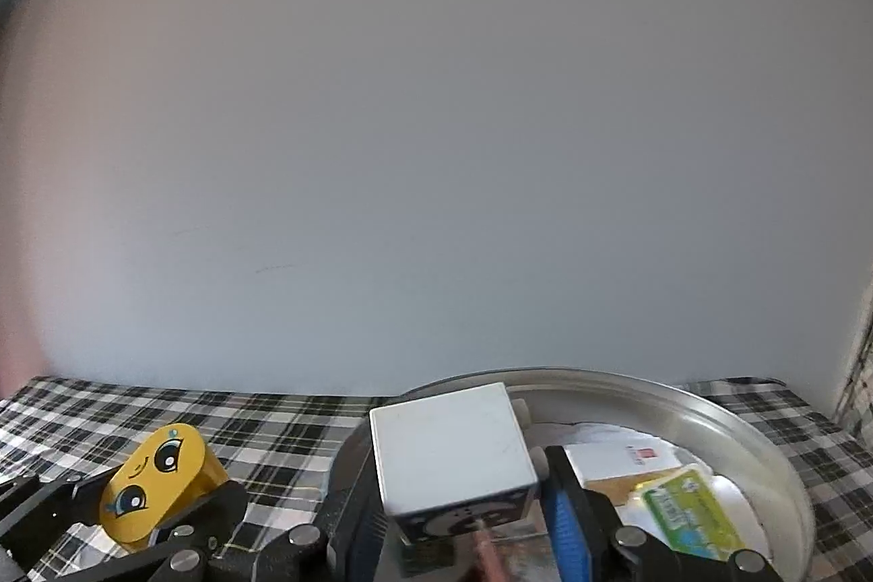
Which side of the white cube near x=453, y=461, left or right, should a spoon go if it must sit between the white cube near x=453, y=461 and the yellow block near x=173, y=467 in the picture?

left

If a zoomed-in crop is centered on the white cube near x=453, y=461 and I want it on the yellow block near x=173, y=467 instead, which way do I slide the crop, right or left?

left

